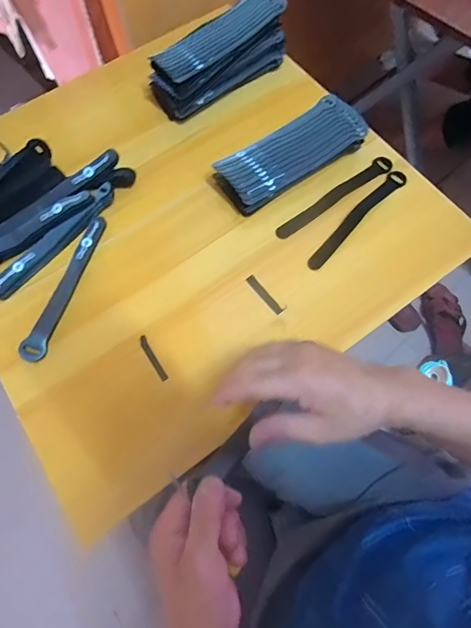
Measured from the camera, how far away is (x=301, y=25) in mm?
977

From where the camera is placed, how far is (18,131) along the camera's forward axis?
31.95 inches

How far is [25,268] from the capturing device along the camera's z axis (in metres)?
0.49

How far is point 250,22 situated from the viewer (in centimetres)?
55.4

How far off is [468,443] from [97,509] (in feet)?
1.16

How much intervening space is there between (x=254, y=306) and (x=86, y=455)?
254 mm

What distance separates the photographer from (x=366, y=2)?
0.90 metres

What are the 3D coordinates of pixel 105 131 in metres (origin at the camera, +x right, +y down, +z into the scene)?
(-0.286, -0.402, 0.857)

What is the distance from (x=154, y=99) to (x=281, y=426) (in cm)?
53.5

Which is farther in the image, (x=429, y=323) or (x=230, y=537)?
(x=429, y=323)

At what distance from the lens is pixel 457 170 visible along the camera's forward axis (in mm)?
925

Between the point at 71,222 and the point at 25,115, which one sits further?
the point at 25,115

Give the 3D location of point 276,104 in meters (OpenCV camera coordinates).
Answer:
(0.066, -0.340, 0.631)

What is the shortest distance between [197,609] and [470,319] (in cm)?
105.3

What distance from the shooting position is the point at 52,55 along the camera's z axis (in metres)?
0.73

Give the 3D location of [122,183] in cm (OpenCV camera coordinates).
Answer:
(-15.5, -17.8, 53.1)

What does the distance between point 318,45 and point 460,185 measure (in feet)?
1.67

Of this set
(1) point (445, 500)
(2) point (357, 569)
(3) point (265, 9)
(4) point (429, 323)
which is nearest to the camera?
(2) point (357, 569)

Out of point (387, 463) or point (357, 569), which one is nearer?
point (357, 569)

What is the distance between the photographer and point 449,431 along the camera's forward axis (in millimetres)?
321

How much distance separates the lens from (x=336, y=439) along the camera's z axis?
311mm

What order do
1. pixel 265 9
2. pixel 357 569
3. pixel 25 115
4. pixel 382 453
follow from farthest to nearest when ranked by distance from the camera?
pixel 25 115, pixel 265 9, pixel 382 453, pixel 357 569

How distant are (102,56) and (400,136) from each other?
678 mm
